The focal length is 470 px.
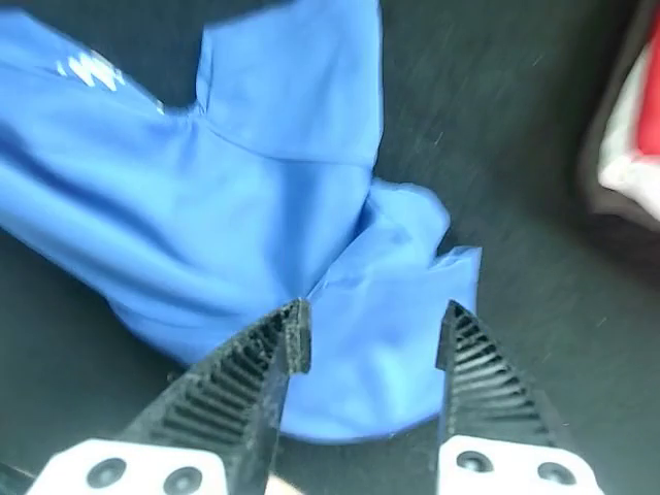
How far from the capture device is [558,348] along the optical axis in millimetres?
261

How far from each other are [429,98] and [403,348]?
13.3 cm

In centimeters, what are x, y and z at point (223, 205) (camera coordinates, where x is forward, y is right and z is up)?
(23.0, -5.0, 1.7)

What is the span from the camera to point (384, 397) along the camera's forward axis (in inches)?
9.69

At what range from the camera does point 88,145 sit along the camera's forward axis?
0.787 feet

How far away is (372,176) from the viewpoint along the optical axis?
252 millimetres

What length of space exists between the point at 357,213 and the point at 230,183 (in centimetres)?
6.6

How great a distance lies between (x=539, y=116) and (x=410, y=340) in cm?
14.2

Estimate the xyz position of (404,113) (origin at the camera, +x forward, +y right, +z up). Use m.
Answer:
(0.253, 0.043, 0.068)

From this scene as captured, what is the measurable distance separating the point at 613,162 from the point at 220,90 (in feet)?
0.649

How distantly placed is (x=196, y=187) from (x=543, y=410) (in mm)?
184

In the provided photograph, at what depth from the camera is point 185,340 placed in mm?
224

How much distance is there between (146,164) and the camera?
236 millimetres

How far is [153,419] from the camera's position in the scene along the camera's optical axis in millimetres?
87

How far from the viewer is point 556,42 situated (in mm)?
257

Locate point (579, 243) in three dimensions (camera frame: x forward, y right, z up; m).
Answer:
(0.260, 0.141, -0.002)

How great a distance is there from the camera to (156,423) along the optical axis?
0.283ft

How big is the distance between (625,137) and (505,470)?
0.628ft
